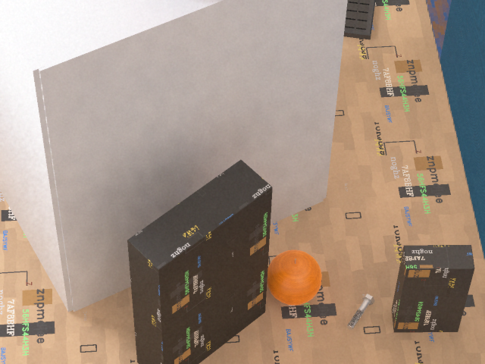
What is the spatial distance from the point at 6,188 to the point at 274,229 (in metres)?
0.400

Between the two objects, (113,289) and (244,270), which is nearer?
(244,270)

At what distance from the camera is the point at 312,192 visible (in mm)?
2125

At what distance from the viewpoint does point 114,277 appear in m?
2.020

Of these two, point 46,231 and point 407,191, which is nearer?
point 46,231

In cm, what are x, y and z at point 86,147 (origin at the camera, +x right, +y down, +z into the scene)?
(-19.3, -4.3, 177.0)

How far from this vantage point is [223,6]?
1703 mm

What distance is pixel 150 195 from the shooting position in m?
1.916

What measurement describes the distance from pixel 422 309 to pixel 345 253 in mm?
176

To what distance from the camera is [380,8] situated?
2.403 metres

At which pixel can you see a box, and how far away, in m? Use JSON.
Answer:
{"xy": [432, 287], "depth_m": 1.930}

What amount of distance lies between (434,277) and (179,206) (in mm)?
372

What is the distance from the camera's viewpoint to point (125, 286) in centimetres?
205.2

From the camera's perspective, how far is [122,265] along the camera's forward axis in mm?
2007

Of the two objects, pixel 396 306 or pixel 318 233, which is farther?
pixel 318 233

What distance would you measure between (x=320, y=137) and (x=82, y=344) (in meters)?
0.444

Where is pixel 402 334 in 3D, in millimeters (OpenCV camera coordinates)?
(226, 214, 2020)

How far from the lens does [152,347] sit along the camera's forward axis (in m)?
1.899
